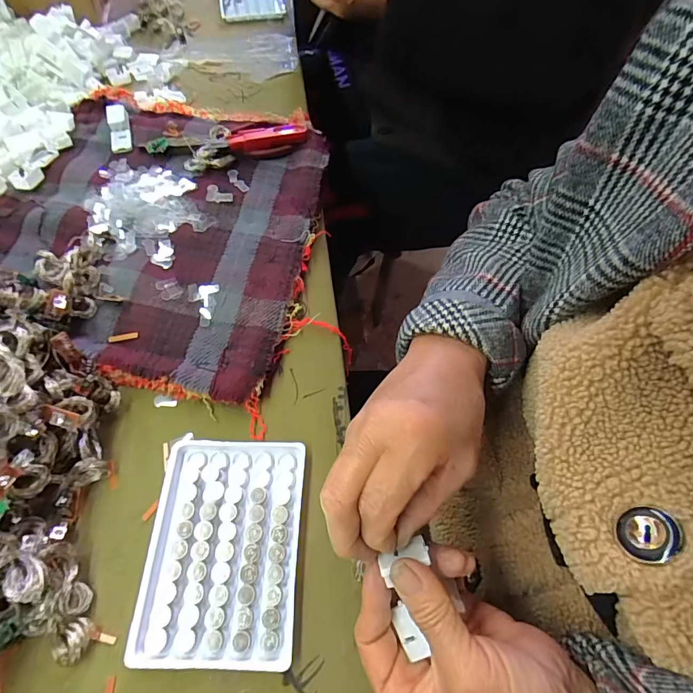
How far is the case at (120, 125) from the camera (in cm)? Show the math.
Endpoints: (115, 103), (122, 153)
Physical span ~ 5.3 cm
Span in pixels = sqrt((122 - 115)**2 + (153 - 103)**2) = 50 px
Focal length ~ 420 px
Depth = focal length * physical span / span in pixels = 420 * 5.3 / 50 = 44.5 cm
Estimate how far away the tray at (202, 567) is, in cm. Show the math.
Endpoints: (214, 440), (214, 670)
Physical span ~ 14.7 cm
Span in pixels = 670 - 440 = 230 px
Depth = focal length * physical span / span in pixels = 420 * 14.7 / 230 = 26.8 cm
